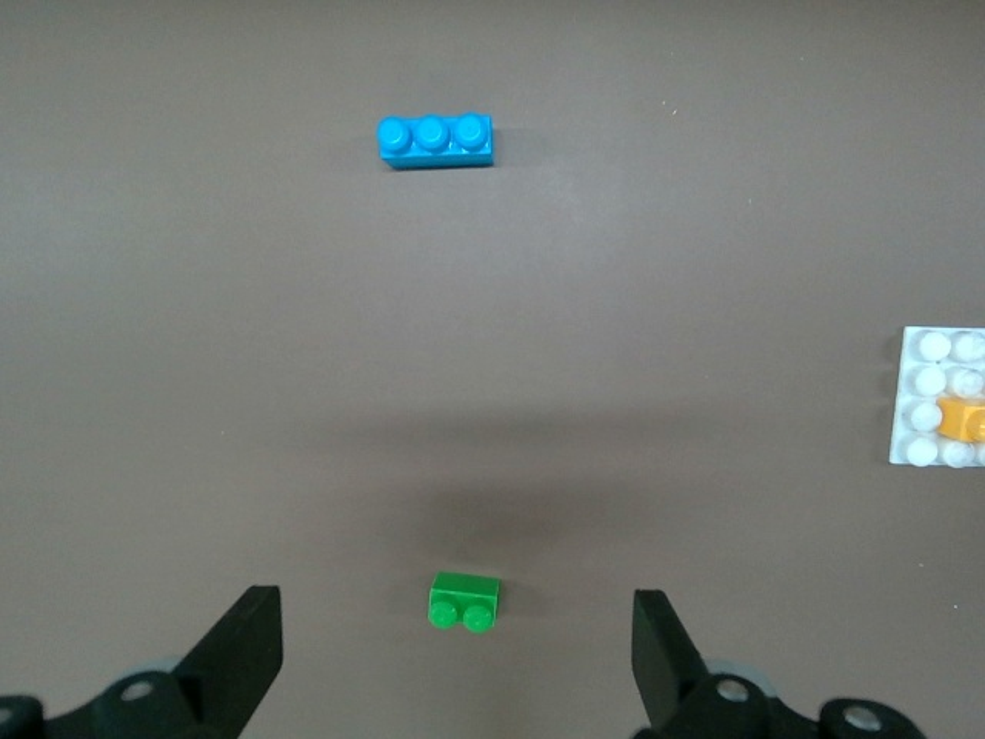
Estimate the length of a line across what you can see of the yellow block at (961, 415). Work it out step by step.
Real size ≈ 3.7 cm
Edges: (961, 399), (961, 441)
Apparent size = 441 - 399 = 42 px
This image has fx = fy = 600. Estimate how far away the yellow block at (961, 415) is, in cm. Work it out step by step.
Depth = focal length × real size / apparent size = 600 × 3.7 / 42 = 52.9 cm
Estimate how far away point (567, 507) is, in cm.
57.8
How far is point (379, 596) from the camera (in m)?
0.61
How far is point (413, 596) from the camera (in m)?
0.61
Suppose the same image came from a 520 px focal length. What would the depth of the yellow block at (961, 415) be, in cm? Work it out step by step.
Depth = focal length × real size / apparent size = 520 × 3.7 / 42 = 45.8 cm
